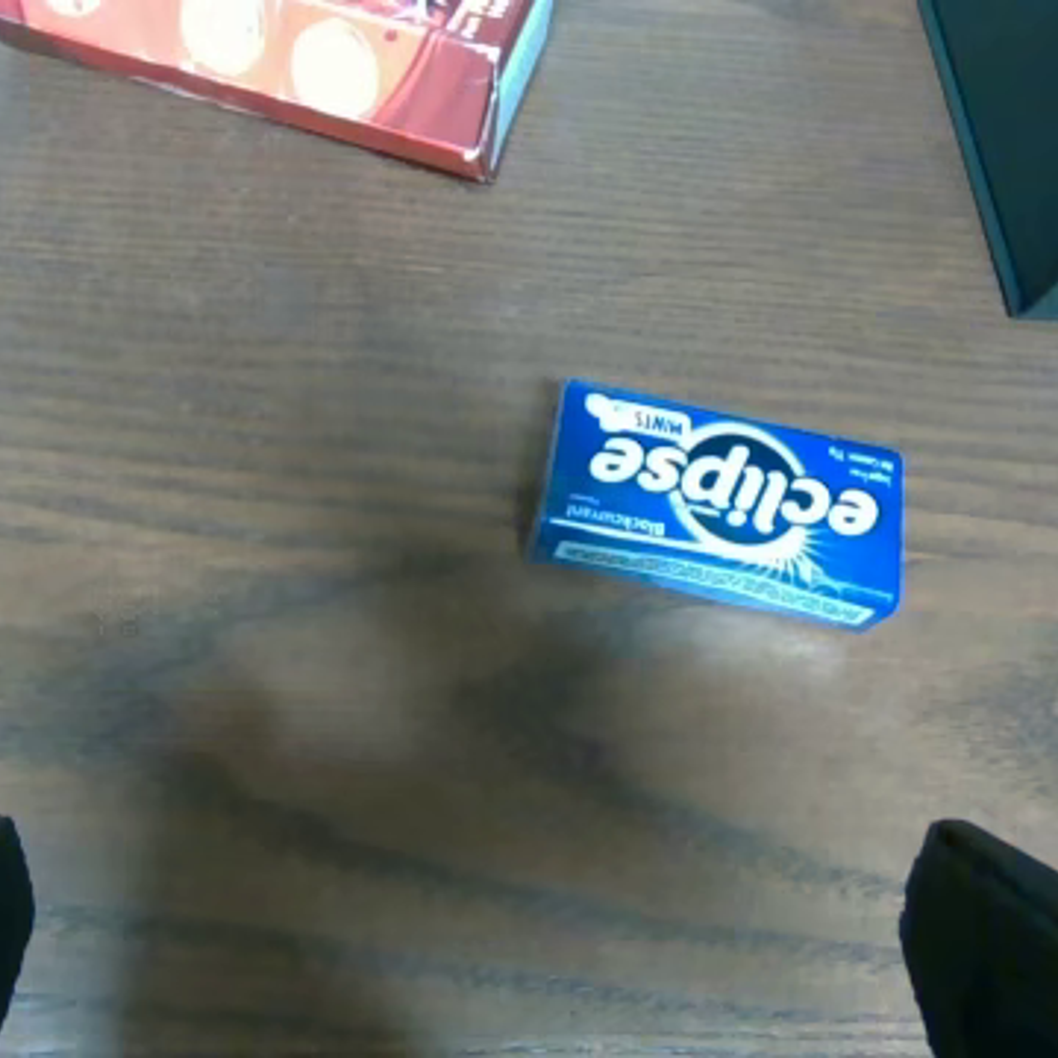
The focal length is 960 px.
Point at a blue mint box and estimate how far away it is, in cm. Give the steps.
Location: (730, 509)
Endpoints: (548, 468), (901, 546)
Apparent span = sqrt((901 - 548)^2 + (546 - 468)^2) = 362 px
True span: about 7.5 cm
Depth = focal length * true span / apparent span = 960 * 7.5 / 362 = 19.9 cm
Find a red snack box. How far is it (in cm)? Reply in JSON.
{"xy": [398, 74], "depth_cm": 22.7}
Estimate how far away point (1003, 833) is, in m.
0.199
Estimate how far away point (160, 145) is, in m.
0.253
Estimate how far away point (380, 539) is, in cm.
21.4
